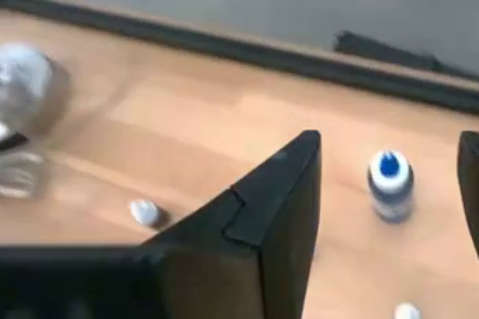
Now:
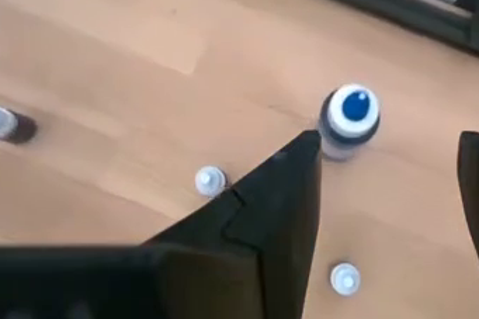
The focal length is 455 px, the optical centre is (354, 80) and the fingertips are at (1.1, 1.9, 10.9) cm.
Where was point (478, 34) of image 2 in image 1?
out of view
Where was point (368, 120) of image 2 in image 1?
[401, 175]
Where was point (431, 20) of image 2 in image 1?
[460, 98]
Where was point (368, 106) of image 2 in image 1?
[399, 163]
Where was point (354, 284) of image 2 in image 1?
out of view
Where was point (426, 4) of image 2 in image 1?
[454, 87]
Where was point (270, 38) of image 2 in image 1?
[336, 131]
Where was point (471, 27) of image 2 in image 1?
out of view
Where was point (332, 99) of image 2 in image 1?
[371, 162]
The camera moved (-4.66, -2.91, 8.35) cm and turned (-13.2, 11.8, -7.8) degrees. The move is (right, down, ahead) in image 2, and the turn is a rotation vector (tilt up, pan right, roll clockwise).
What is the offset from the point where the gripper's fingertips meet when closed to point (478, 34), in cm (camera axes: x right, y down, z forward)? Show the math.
In image 1: out of view, so can't triangulate
Depth by eye ≈ 34.6 cm
Right of the camera = (x - centre x) * depth / focal length = (478 - 354) * 34.6 / 455 = 9.4 cm
Down from the camera = (y - centre y) * depth / focal length = (34 - 80) * 34.6 / 455 = -3.5 cm
Offset = (right, down, depth) - fingertips = (9.4, -3.5, 34.6) - (1.1, 1.9, 10.9) = (8.3, -5.4, 23.7) cm
Between the fingers? no
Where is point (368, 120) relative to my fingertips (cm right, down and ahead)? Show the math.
In image 1: (401, 175)
Lens distortion: small
Corrected for the turn = (401, 175) rotated by (13.2, -11.8, 7.8) degrees = (301, 68)
Disparity in x = 301 - 368 = -67 px
Pixels from centre = 301 - 354 = -53 px
Depth = (focal length * move right - pixels from centre * move ahead) / disparity = (455 * (-4.66) - (-53) * 8.35) / (-67) = (-2120.3 - (-442.55)) / (-67) = -1677.75 / (-67) = 25.0 cm
Right of the camera = (x - centre x) * depth / focal length = (368 - 354) * 25.0 / 455 = 0.8 cm
Down from the camera = (y - centre y) * depth / focal length = (120 - 80) * 25.0 / 455 = 2.2 cm
Offset = (right, down, depth) - fingertips = (0.8, 2.2, 25.0) - (1.1, 1.9, 10.9) = (-0.3, 0.3, 14.1) cm
Between the fingers? no
